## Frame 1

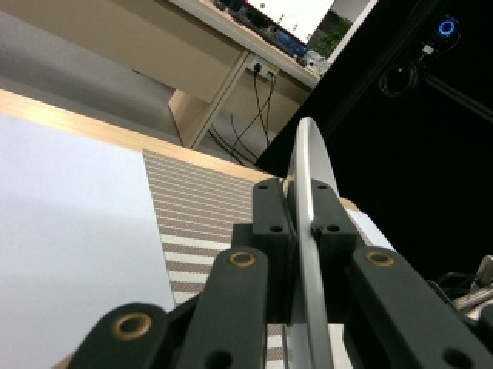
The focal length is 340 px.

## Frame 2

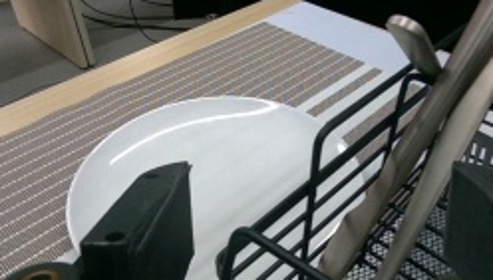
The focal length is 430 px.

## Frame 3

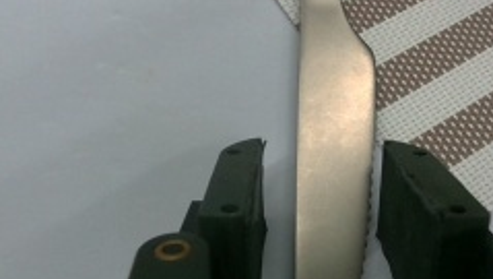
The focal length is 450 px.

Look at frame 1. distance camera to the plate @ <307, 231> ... 8.5 cm
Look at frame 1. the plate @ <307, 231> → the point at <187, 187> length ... 35.7 cm
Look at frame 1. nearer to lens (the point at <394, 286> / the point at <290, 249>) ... the point at <394, 286>
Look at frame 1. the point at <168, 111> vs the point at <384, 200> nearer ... the point at <384, 200>
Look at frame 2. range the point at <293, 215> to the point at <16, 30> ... 215.6 cm
